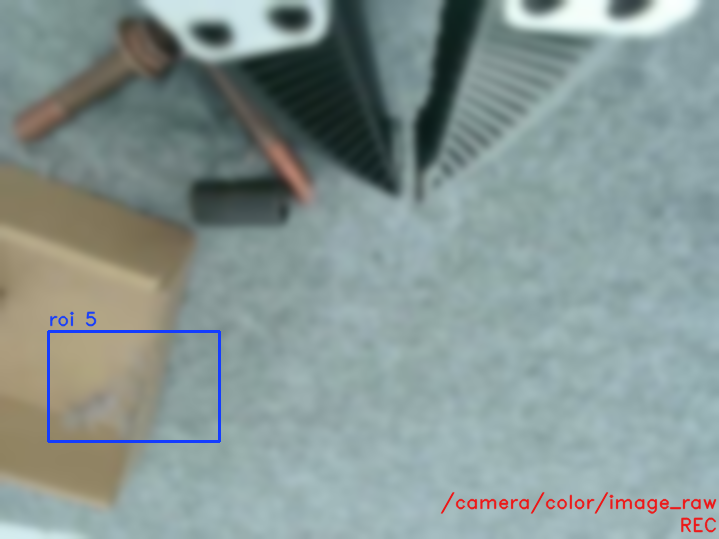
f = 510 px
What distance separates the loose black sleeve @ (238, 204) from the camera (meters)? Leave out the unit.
0.19
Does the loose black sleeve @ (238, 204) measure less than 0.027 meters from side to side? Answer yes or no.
yes
